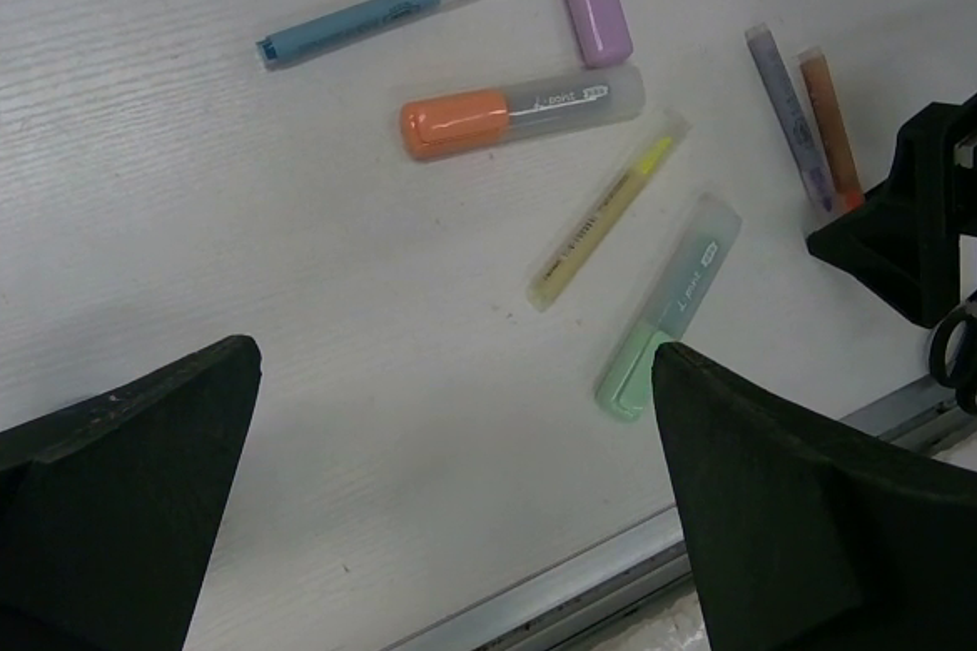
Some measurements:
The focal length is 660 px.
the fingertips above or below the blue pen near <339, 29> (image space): below
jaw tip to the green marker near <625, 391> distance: 179 mm
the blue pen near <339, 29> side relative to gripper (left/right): left
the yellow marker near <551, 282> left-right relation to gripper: right
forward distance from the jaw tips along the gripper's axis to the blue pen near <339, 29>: 167 mm
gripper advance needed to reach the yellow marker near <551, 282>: 107 mm
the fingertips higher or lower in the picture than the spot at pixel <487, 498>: higher
